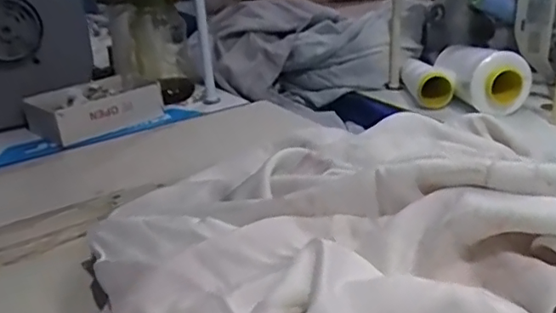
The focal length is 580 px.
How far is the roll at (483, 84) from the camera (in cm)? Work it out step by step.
Opposite edges: (434, 65), (532, 77)
Actual size ≈ 15.2 cm
Size in pixels = sqrt((532 - 434)^2 + (77 - 65)^2) = 99 px
Depth = focal length * actual size / size in pixels = 580 * 15.2 / 99 = 89.1 cm
